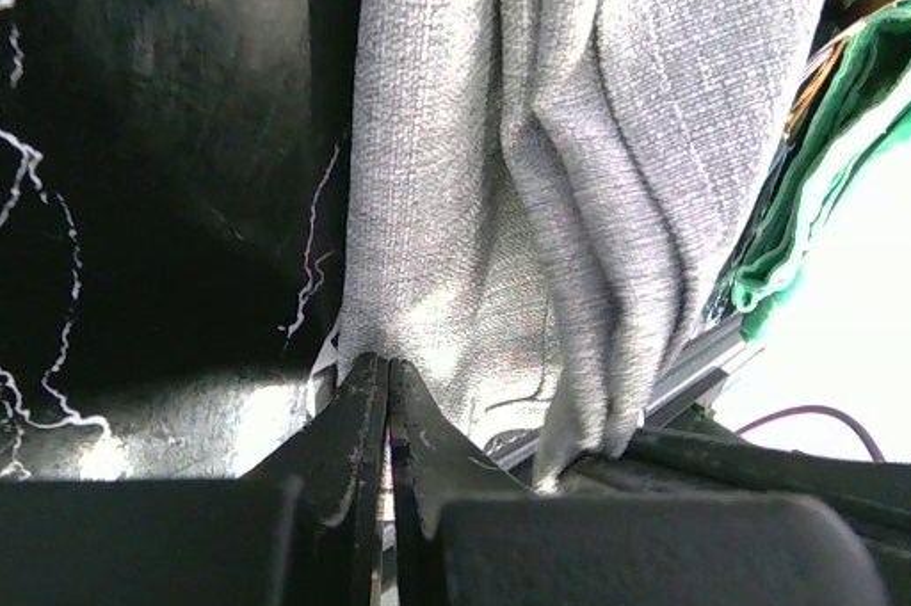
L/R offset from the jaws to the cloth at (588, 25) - right: 3.2 centimeters
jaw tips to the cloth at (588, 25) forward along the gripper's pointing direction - 2.3 centimeters
